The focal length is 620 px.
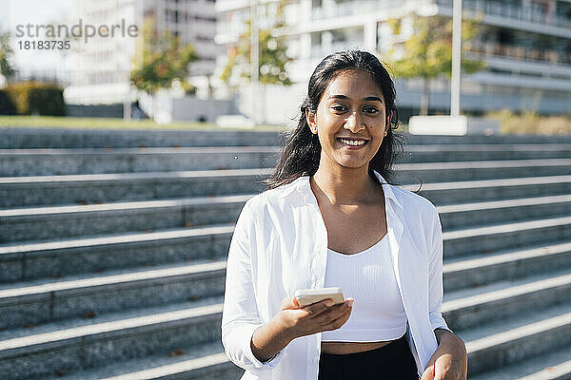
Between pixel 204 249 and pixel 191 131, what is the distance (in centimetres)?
232

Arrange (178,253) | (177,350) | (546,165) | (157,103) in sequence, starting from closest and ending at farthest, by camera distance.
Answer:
1. (177,350)
2. (178,253)
3. (546,165)
4. (157,103)

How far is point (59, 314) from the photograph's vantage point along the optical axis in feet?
12.7

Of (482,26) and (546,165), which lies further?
(482,26)

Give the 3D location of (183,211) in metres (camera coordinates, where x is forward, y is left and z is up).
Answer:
(5.18, 0.85, -0.18)

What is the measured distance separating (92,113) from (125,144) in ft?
85.0

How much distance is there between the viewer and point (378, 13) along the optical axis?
37.8 metres

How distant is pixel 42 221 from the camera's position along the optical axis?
14.8 feet

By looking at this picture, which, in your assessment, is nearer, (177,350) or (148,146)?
(177,350)

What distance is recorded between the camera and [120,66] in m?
65.8

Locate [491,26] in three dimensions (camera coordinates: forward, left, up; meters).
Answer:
(42.06, -13.89, 11.07)

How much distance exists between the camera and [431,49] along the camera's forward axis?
2731 cm

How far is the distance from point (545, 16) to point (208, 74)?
2512cm

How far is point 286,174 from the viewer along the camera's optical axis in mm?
2229

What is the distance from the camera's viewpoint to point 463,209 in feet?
20.9

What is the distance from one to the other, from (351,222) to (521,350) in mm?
3253

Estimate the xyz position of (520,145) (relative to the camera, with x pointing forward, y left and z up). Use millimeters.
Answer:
(9625, -3620, 683)

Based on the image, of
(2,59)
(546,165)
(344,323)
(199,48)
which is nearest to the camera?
(344,323)

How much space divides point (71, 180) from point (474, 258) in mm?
3593

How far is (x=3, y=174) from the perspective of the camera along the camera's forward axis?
5215mm

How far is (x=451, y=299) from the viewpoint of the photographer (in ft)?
16.3

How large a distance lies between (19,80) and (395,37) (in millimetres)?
19845

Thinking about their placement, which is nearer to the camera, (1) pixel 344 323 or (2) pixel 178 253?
(1) pixel 344 323
